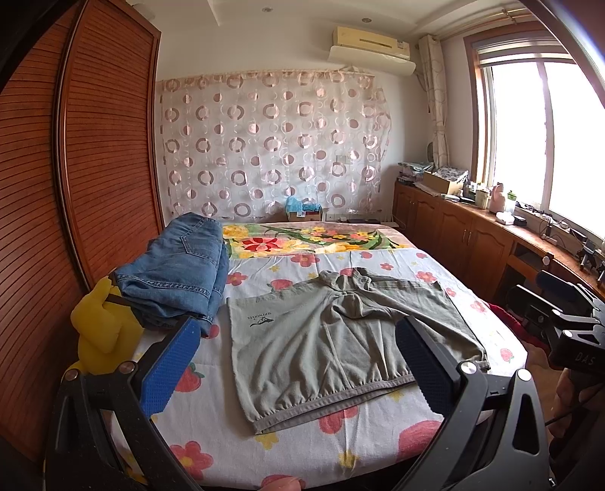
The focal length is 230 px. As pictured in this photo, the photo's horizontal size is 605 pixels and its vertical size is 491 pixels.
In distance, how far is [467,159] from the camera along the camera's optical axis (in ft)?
5.11

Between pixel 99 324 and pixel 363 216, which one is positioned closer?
pixel 99 324

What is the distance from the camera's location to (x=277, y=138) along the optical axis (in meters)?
1.94

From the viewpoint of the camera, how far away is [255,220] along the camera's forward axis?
7.312ft

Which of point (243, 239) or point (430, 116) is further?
point (430, 116)

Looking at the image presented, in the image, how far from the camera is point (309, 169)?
6.831ft

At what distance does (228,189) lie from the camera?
2.08 m

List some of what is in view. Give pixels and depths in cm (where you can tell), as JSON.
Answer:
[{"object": "wooden wardrobe", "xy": [76, 188]}, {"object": "flowered bed sheet", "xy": [226, 422], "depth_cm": 20.3}, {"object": "yellow plush toy", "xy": [101, 332], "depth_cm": 38.1}]

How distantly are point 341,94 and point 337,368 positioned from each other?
2.25 m

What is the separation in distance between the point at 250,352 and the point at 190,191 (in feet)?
6.95

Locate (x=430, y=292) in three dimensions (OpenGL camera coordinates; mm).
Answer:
(268, -72, -416)

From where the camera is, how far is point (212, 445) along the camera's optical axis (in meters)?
0.17

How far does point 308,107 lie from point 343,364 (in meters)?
2.14

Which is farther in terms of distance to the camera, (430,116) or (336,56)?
(430,116)

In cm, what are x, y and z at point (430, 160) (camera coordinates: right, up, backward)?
(136.9, 97.0, -197.8)

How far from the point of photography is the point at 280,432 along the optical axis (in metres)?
0.20

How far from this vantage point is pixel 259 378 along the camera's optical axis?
26.2cm

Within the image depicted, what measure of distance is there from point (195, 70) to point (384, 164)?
2.06m
